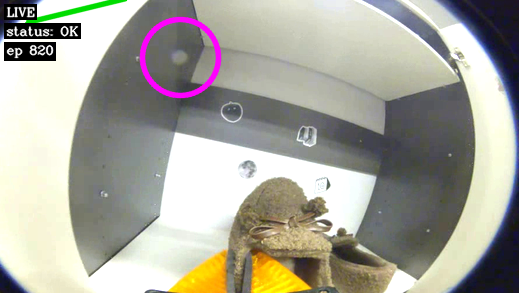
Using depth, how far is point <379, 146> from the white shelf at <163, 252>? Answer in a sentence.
A straight line from point <379, 146> to the white shelf at <163, 252> would be 690 millimetres long.
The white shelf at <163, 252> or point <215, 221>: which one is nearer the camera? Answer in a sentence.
Between the white shelf at <163, 252> and point <215, 221>, the one that comes first in depth is the white shelf at <163, 252>.
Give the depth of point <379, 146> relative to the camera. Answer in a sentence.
The estimated depth of point <379, 146> from the camera is 545 millimetres.
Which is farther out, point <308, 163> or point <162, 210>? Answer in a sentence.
Between point <308, 163> and point <162, 210>, the one lying at greater depth is point <308, 163>.
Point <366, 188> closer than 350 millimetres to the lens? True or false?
false
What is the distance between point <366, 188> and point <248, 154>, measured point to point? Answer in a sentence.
The distance of point <366, 188> from point <248, 154> is about 426 millimetres.
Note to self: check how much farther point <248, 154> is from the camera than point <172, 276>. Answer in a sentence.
The distance from the camera to point <248, 154> exceeds that to point <172, 276> by 237 millimetres.
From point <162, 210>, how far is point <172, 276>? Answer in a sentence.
The estimated distance from point <172, 276> to point <162, 210> is 226 millimetres.
